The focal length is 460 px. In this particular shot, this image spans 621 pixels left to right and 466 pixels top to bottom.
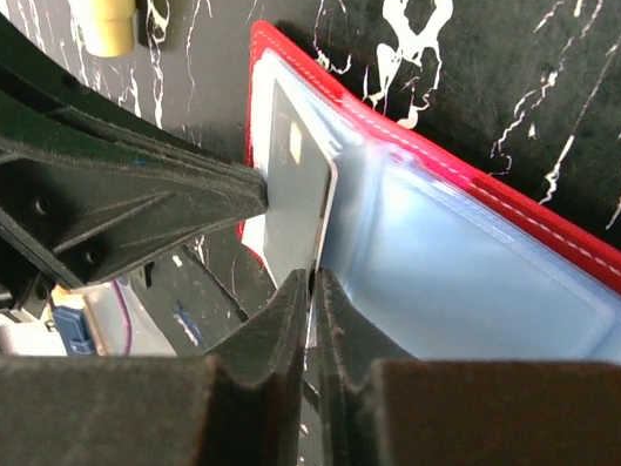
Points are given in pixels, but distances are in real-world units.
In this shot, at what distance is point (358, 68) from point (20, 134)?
0.105m

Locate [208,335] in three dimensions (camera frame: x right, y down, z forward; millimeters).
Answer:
(-71, 71, 324)

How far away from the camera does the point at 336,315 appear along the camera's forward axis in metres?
0.103

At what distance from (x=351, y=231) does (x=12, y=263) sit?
0.413 ft

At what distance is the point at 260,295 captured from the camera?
0.774 ft

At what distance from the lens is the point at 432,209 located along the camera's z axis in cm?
11.8

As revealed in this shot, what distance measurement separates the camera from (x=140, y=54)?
0.851 feet

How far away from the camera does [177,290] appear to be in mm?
345

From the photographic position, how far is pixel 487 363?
34 millimetres

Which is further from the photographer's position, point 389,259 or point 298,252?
point 298,252

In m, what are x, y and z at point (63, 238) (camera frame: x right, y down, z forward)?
(-0.091, 0.002, 0.169)

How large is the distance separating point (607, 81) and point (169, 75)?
20.7 centimetres

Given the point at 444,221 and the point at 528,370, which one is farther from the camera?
the point at 444,221

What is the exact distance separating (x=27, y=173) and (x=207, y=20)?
9.5 cm

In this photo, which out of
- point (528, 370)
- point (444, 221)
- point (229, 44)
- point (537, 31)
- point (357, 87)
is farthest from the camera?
point (229, 44)

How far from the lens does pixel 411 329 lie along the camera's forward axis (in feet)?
0.460

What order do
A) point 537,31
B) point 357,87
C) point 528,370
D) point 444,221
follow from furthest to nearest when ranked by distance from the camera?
point 357,87
point 444,221
point 537,31
point 528,370

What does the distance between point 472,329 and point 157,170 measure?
0.377 feet

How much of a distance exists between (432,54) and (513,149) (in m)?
0.032

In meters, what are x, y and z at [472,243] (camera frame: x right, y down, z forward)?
(0.040, 0.003, 0.113)

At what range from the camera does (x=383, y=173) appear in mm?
126

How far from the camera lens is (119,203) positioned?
0.173 meters
